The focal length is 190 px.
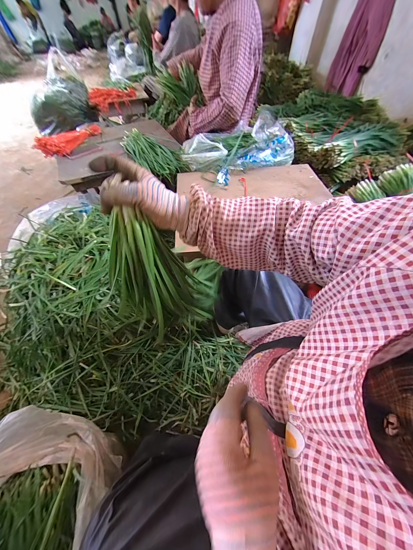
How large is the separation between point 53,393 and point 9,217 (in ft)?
4.57

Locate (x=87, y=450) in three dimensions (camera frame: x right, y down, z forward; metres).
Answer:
(-0.262, 0.384, 0.415)

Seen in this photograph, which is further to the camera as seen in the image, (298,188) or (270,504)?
(298,188)

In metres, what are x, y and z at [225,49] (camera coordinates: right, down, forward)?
(0.081, -0.976, 0.817)

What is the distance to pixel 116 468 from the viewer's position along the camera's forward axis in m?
0.43

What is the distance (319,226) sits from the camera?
252 mm

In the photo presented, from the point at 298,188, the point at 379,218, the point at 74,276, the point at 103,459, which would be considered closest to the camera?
the point at 379,218

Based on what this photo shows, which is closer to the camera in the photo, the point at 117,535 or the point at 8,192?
the point at 117,535

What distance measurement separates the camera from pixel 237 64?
825 mm

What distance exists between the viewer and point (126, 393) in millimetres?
656

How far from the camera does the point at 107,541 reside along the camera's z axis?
24.0 cm

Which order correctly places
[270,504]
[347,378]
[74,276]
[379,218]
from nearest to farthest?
1. [347,378]
2. [270,504]
3. [379,218]
4. [74,276]

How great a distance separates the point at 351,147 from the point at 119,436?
1575 millimetres

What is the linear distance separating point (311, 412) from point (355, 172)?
50.18 inches

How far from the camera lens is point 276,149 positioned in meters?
0.84

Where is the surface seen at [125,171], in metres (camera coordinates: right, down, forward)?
(-0.121, -0.155, 0.281)

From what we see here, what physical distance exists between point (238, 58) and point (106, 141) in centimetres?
74.3

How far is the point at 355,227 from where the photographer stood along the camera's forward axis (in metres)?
0.20

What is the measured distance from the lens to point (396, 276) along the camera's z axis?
0.16 m

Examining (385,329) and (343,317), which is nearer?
(385,329)

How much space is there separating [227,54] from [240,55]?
5.9cm

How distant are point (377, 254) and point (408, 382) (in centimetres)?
10.8

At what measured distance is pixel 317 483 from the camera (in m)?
0.16
